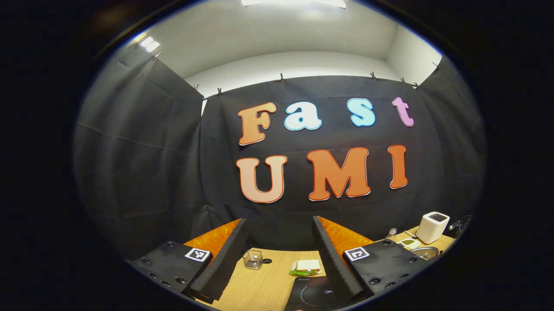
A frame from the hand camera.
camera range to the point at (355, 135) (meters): 0.687
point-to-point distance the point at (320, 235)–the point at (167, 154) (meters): 0.848
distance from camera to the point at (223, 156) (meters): 0.881
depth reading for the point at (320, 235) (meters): 0.101
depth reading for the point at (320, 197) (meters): 0.678
